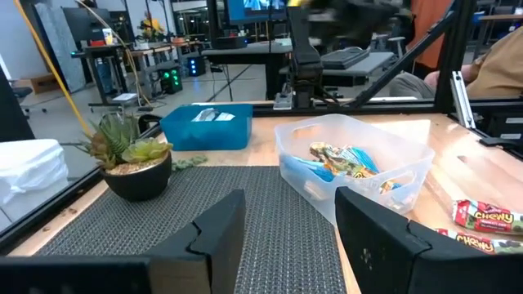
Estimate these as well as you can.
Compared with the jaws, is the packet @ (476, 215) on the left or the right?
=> Right
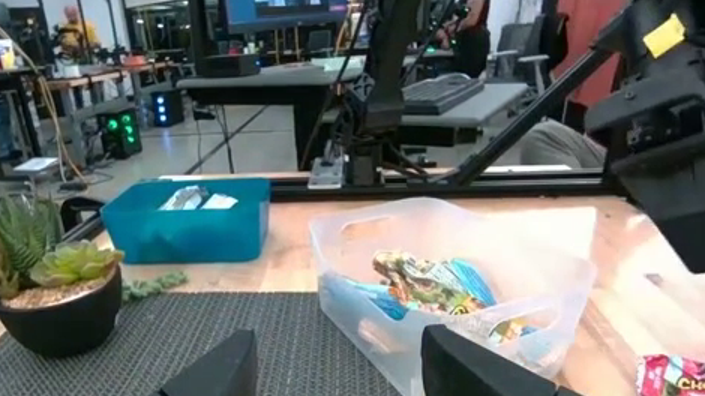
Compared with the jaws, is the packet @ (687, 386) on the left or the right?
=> Right
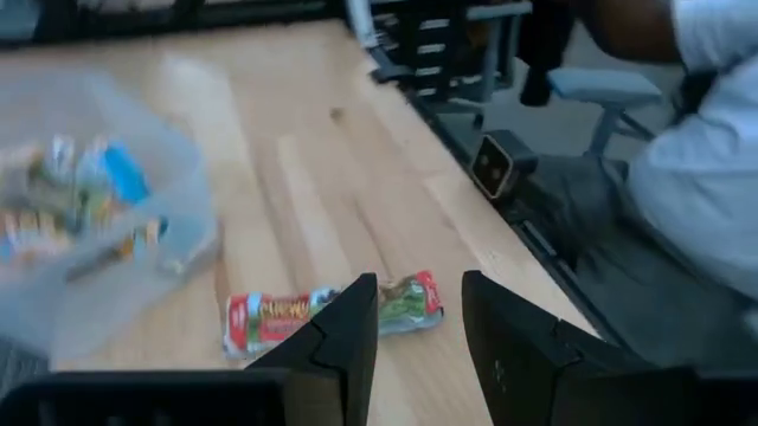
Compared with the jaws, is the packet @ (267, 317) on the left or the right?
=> Left
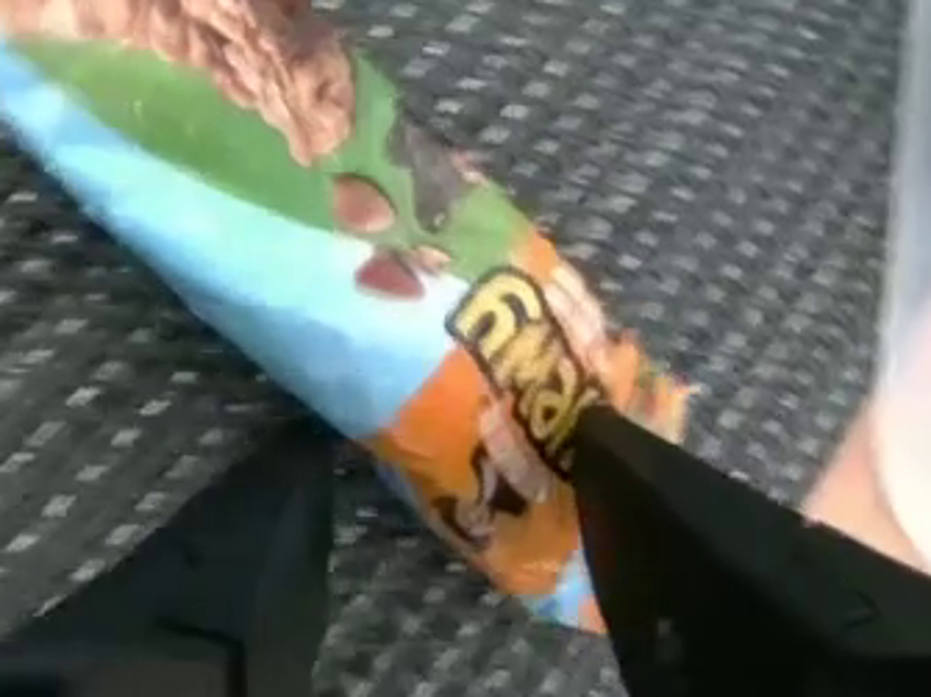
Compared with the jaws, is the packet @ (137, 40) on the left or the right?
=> Left
